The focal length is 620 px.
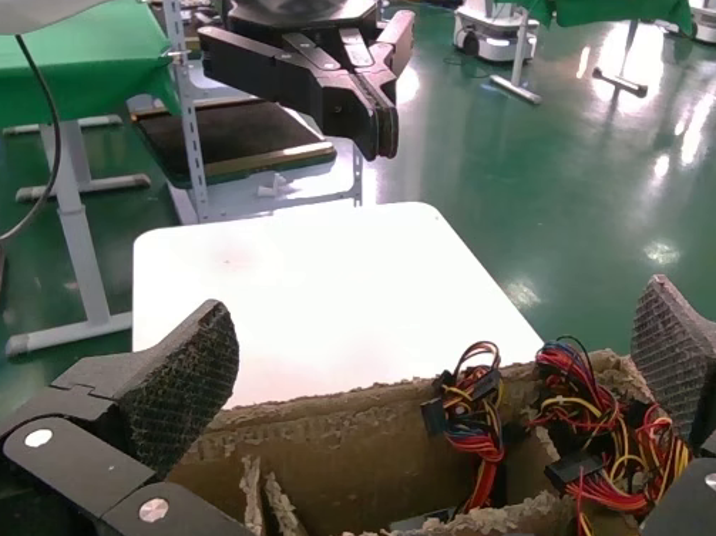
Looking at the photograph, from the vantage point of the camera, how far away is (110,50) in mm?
1418

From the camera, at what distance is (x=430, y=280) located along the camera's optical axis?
101.1 cm

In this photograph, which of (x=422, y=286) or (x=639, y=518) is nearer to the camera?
(x=639, y=518)

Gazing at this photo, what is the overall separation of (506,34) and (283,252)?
3.64 m

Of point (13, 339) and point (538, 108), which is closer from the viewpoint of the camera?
point (13, 339)

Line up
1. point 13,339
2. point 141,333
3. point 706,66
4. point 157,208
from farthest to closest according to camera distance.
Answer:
point 706,66 → point 157,208 → point 13,339 → point 141,333

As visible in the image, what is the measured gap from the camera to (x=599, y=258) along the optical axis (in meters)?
2.30

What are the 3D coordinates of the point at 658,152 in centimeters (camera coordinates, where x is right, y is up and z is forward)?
(152.7, 58.6, 305.5)

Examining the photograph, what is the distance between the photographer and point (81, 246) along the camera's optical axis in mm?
1642

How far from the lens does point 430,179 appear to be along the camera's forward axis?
9.350 ft

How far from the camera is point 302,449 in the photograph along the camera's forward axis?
0.46 metres

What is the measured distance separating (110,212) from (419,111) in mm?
1852

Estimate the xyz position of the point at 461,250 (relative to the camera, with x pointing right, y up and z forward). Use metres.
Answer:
(0.186, 0.031, 1.096)

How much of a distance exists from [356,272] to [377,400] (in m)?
0.58

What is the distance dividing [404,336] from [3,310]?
5.031ft

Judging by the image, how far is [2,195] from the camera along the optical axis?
2.53m

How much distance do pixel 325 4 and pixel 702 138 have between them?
3.44 meters

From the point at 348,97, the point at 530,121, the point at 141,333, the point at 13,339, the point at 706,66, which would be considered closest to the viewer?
the point at 348,97

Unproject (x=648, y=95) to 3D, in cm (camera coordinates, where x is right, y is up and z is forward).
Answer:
(180.0, 106.7, 372.0)

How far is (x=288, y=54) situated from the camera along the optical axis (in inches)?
12.01

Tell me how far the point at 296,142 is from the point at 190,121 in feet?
1.54

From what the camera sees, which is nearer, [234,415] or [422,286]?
[234,415]

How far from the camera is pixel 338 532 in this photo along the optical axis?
0.52 metres
